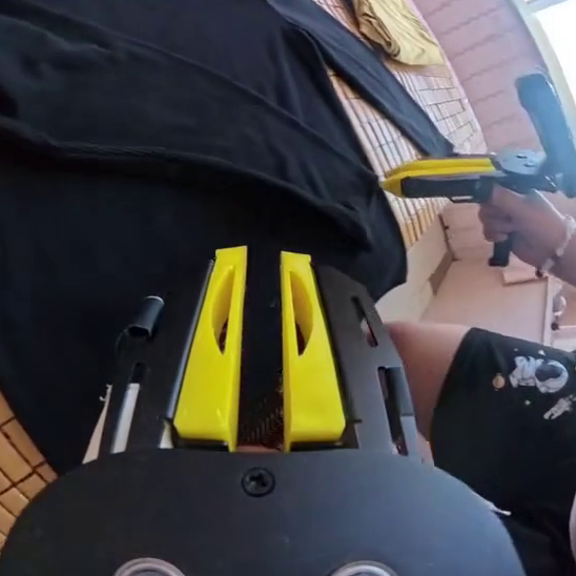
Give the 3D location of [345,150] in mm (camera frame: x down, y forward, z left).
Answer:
(-174, 352, -76)

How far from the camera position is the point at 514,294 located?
51.52 inches

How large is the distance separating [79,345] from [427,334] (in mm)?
417

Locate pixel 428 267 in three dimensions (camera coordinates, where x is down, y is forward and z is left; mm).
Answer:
(-106, 1663, -836)

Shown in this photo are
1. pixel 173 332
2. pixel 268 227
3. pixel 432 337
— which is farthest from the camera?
pixel 432 337

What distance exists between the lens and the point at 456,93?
2.542 feet

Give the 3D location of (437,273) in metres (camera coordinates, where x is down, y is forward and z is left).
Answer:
(-0.070, 1.736, -0.938)

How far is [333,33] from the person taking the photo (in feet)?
1.216

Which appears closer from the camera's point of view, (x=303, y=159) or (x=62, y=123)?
(x=62, y=123)

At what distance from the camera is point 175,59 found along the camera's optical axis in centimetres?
21.5

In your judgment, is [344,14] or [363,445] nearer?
[363,445]

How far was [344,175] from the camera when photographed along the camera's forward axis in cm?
34.6

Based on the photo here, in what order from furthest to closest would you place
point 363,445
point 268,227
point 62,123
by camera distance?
point 268,227 > point 62,123 > point 363,445

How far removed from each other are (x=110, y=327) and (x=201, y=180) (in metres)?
0.139

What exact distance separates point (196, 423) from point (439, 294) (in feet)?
6.066

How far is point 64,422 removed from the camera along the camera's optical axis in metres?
0.164

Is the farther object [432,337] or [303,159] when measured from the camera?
[432,337]

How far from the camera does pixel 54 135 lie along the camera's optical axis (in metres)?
0.158

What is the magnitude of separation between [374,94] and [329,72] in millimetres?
97

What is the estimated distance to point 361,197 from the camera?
0.362 m

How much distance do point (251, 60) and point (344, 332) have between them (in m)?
0.326

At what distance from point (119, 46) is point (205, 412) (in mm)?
299

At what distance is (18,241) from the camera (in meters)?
0.148
